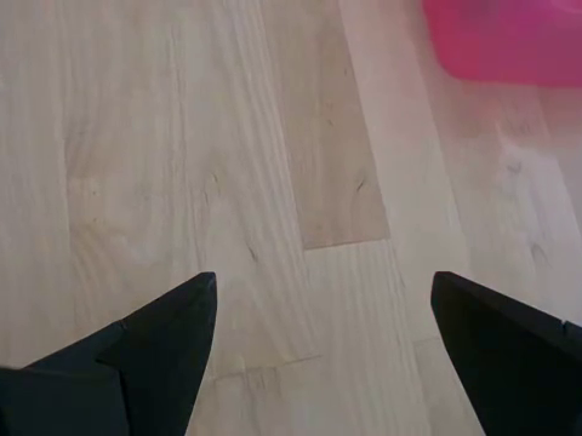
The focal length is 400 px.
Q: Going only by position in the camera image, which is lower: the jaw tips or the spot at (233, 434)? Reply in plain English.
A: The spot at (233, 434) is lower in the camera image.
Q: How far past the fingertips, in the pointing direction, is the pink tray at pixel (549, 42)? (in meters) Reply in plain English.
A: The fingertips would come level with the pink tray after a forward move of 0.119 m.
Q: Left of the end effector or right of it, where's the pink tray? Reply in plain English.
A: In the photo, the pink tray is found to the right of the gripper.
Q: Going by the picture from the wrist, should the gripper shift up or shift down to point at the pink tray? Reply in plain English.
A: Per the wrist feed, pointing the jaws at the pink tray needs a move up.
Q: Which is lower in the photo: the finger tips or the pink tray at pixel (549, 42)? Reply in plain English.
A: The finger tips are lower in the photo.
